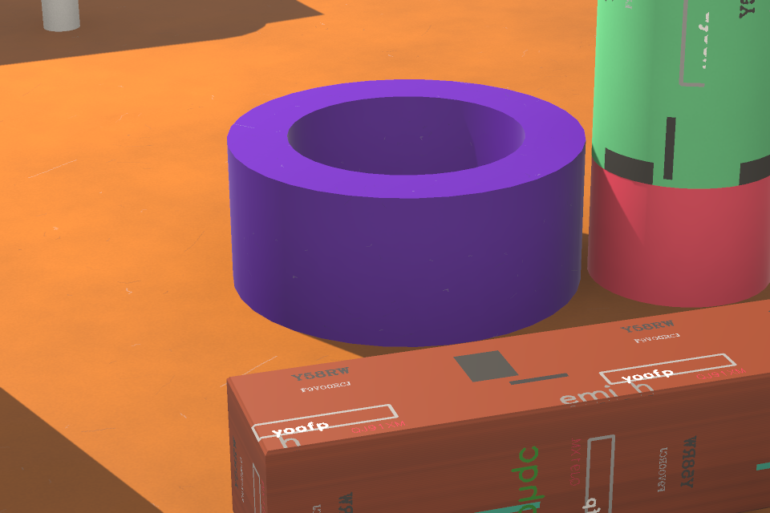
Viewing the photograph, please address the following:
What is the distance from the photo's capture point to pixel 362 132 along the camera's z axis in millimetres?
613

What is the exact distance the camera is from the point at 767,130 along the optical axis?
55.3cm

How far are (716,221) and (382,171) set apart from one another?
0.123 meters

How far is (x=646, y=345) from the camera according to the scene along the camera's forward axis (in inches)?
17.87

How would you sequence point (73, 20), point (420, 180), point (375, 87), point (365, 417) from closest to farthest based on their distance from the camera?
point (365, 417), point (420, 180), point (375, 87), point (73, 20)

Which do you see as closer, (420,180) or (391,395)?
(391,395)

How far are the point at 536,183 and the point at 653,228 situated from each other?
0.150 feet

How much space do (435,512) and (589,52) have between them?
43.3 centimetres

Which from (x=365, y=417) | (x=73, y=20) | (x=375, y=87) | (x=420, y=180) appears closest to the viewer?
(x=365, y=417)

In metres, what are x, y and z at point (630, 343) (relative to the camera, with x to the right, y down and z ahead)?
(0.062, 0.022, 0.455)

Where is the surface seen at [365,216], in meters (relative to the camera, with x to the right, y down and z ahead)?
(-0.006, -0.012, 0.528)

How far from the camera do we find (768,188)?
1.848 ft

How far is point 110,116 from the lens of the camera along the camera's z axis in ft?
2.440

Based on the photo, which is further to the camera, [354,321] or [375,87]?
[375,87]

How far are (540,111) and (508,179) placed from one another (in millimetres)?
66

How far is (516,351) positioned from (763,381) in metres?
0.061

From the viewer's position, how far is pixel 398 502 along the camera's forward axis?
42.1 centimetres

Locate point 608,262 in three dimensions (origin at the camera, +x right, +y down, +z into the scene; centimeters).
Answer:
(7.1, 0.2, 57.6)

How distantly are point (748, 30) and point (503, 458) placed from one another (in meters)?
0.177

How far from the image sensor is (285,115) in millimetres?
594

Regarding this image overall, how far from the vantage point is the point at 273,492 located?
410mm

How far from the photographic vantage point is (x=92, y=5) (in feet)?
2.965
